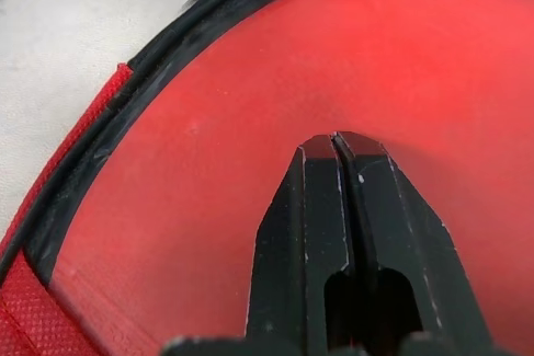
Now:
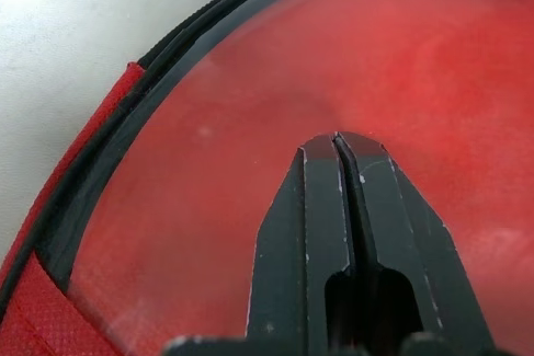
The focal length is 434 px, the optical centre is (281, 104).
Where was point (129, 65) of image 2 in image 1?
[119, 66]
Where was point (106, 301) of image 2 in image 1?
[87, 302]
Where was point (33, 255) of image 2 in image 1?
[20, 252]
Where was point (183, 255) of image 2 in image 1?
[165, 259]
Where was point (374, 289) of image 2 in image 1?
on the gripper
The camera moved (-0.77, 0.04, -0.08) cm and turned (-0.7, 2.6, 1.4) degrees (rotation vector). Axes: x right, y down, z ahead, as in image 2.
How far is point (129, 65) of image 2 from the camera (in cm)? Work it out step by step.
In image 1: (119, 66)
Lens distortion: small
Without the rotation = (119, 66) rotated by (0.7, -2.6, -1.4) degrees = (95, 64)
Parallax in x = 95 - 129 = -34 px
Pixels from centre = 95 - 281 = -186 px
Depth = (focal length * move right - pixels from centre * move ahead) / parallax = (434 * (-0.77) - (-186) * (-0.08)) / (-34) = (-334.18 - 14.88) / (-34) = -349.06 / (-34) = 10.3 cm
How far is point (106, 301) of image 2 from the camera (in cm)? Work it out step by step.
In image 1: (87, 302)
Lens distortion: small
Without the rotation = (87, 302) rotated by (0.7, -2.6, -1.4) degrees = (69, 305)
Parallax in x = 69 - 106 = -37 px
Pixels from centre = 69 - 281 = -212 px
Depth = (focal length * move right - pixels from centre * move ahead) / parallax = (434 * (-0.77) - (-212) * (-0.08)) / (-37) = (-334.18 - 16.96) / (-37) = -351.14 / (-37) = 9.5 cm
